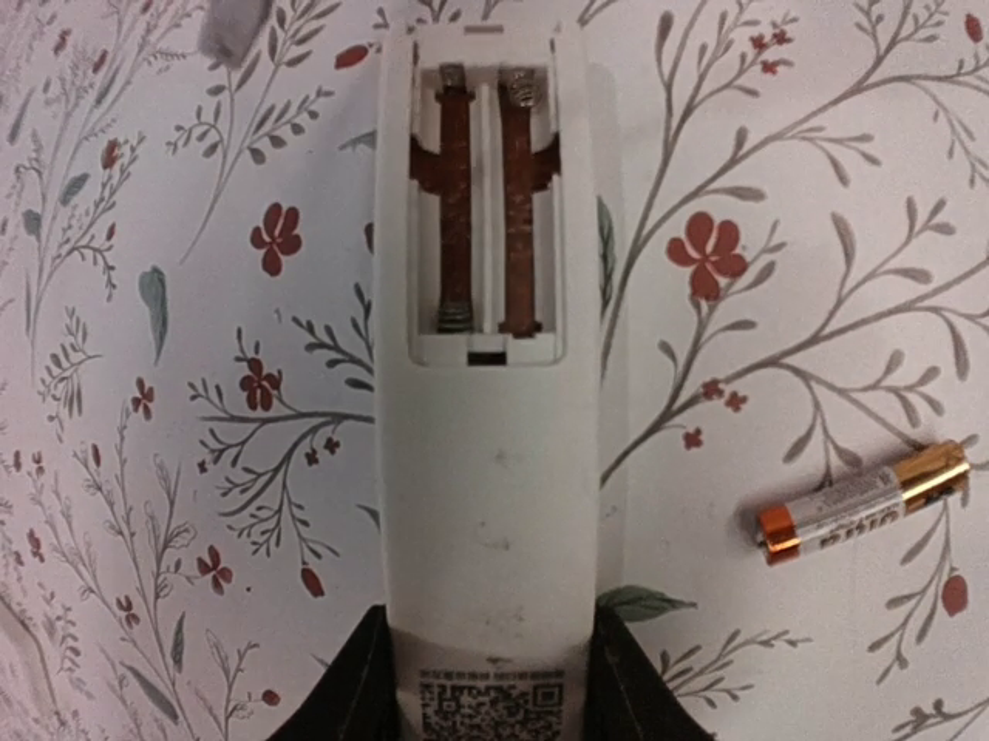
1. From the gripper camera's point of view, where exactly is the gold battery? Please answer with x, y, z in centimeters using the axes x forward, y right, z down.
(7.2, 6.7, 2.3)
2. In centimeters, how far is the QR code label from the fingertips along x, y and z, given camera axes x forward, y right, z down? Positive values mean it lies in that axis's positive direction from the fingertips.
(-1.6, -0.4, 0.7)
